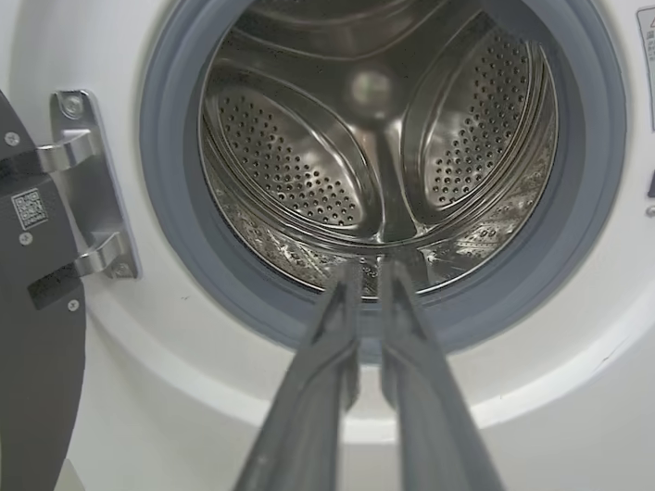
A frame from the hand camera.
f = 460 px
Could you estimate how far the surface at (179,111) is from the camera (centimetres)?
Approximately 31.5 cm
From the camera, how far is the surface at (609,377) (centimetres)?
Approximately 37.0 cm
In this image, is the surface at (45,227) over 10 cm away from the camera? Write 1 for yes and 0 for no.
1
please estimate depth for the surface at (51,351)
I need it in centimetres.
Approximately 31.4 cm
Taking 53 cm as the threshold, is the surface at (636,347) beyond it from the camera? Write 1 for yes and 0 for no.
0
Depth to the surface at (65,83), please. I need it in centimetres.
Approximately 31.1 cm
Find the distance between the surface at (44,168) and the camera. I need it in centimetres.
Approximately 29.6 cm
